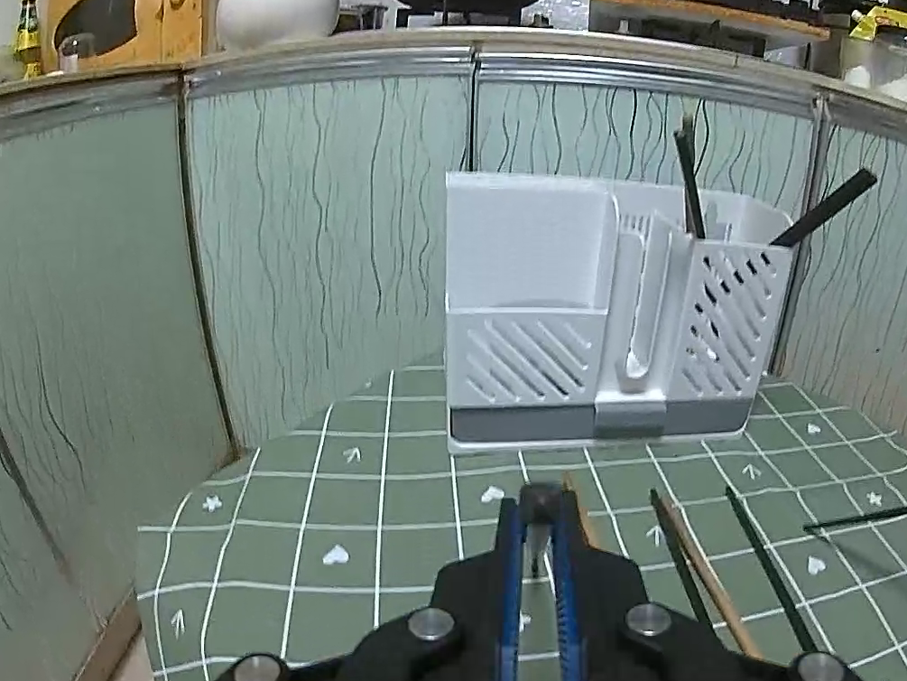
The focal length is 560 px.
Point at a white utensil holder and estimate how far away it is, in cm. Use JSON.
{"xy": [595, 320], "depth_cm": 36.0}
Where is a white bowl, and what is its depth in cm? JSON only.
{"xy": [259, 14], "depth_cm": 57.1}
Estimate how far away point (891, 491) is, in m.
0.378
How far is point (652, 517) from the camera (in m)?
0.351
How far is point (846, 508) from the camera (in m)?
0.362
